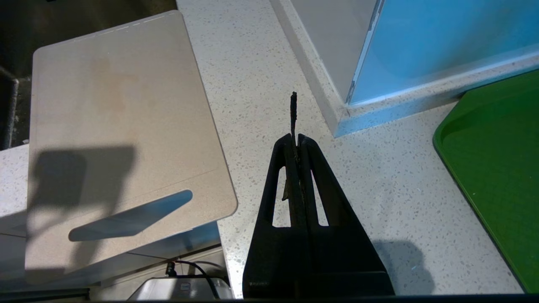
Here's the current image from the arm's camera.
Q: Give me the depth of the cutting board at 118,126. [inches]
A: Roughly 15.5 inches.
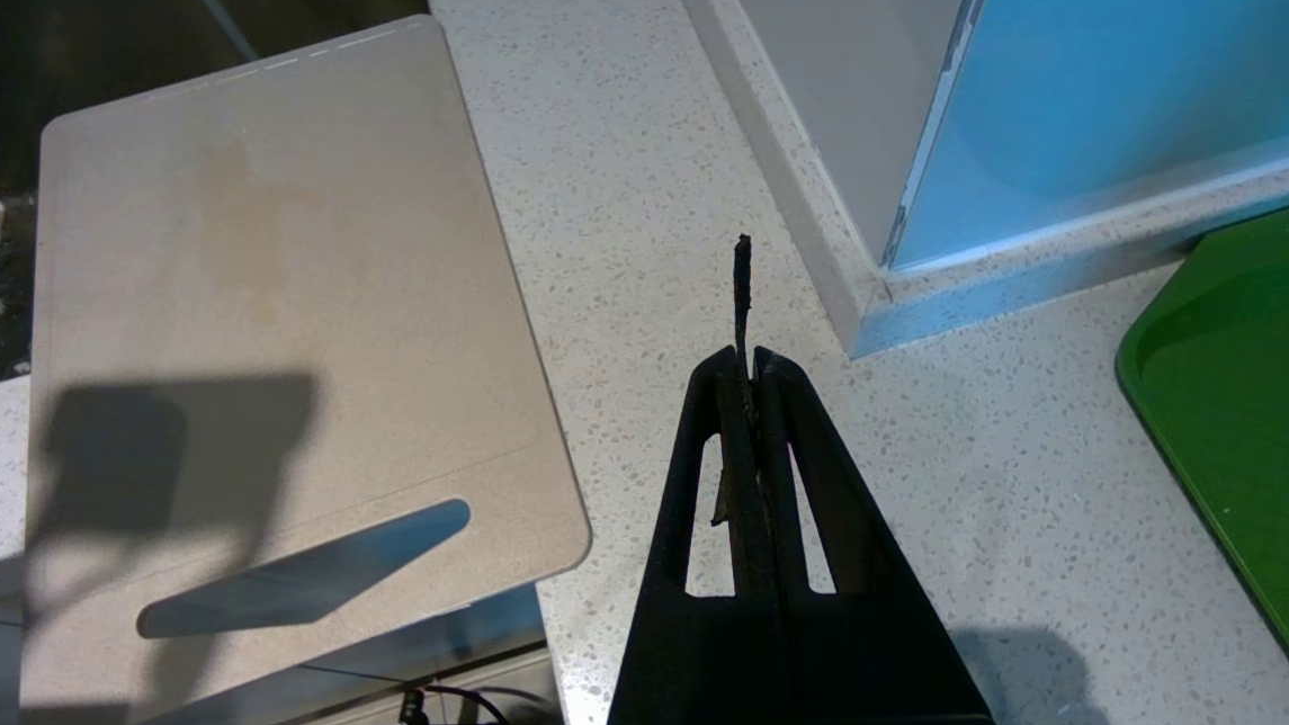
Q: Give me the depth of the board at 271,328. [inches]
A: Roughly 15.4 inches.
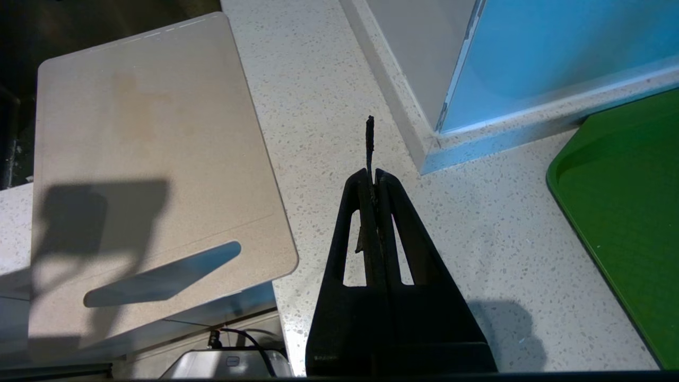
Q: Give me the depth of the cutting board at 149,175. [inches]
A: Roughly 15.1 inches.
